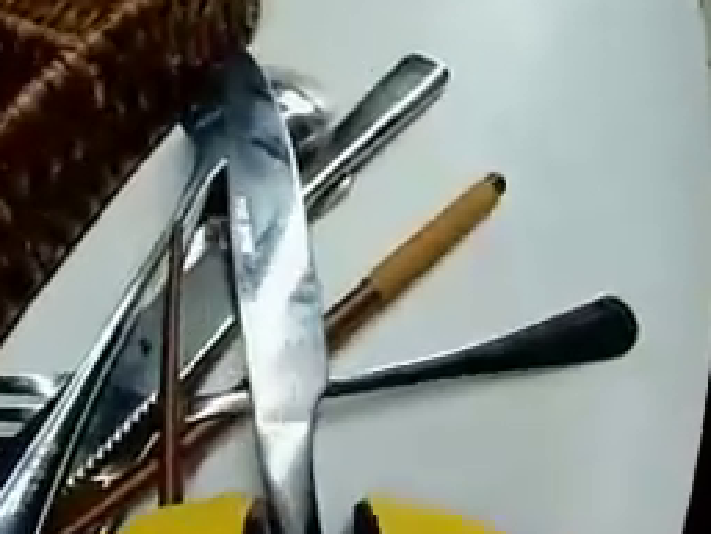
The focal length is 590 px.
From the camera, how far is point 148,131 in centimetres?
17.1

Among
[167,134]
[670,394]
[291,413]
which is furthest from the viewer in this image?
[167,134]

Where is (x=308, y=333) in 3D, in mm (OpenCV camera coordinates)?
(-12, 17, 145)

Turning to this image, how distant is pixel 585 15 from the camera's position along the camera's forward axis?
0.254 m

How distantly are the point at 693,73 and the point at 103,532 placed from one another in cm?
30.2

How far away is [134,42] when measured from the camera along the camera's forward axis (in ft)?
0.471

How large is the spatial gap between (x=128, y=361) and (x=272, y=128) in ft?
0.263

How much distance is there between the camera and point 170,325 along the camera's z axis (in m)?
0.134

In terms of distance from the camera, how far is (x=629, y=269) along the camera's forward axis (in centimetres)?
17.9

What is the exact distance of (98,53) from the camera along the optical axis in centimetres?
13.2

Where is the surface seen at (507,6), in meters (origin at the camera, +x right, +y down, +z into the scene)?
(0.073, -0.120, 0.247)

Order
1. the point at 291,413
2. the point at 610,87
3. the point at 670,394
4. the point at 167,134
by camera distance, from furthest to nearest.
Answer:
the point at 610,87, the point at 167,134, the point at 670,394, the point at 291,413

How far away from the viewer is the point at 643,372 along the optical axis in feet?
0.526

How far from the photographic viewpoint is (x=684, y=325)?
171 mm

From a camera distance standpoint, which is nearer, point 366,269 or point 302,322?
point 302,322

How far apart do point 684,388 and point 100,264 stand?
0.589ft

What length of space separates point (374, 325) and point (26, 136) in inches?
4.03

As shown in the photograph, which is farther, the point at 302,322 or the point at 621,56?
the point at 621,56

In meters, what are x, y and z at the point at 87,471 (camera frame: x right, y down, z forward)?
(-0.059, 0.047, 0.115)

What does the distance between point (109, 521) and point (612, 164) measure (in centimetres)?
19.9

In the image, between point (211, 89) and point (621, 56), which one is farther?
point (621, 56)

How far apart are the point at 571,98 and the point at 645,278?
83mm

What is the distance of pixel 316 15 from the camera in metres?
0.224
